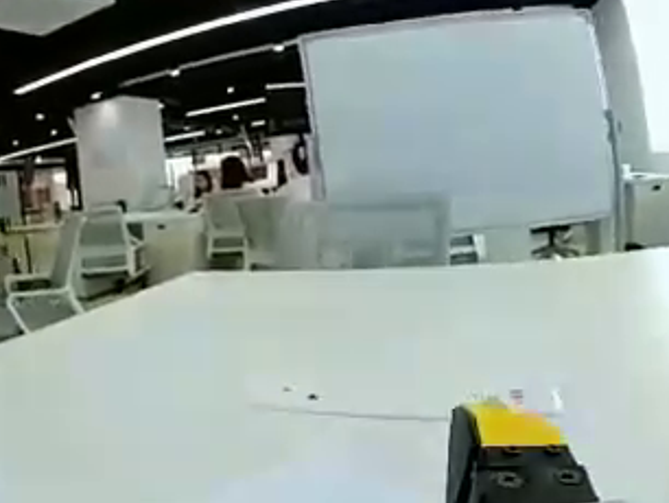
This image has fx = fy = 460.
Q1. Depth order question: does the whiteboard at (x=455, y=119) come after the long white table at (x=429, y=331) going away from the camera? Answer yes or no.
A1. Yes

